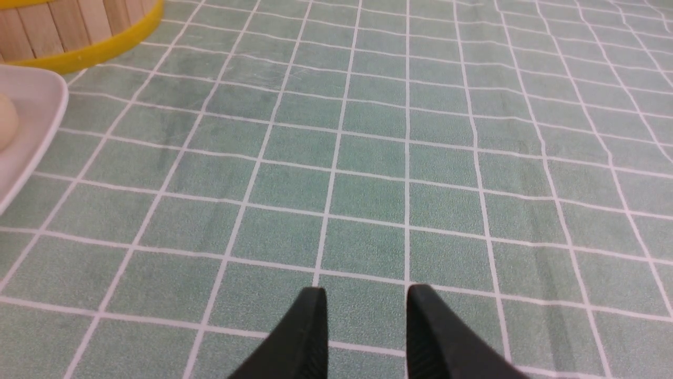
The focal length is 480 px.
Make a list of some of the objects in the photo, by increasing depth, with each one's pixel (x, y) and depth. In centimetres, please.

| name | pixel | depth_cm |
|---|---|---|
| beige round object | [9, 118] | 27.2 |
| white plate | [40, 97] | 29.9 |
| yellow wooden basket | [60, 36] | 33.3 |

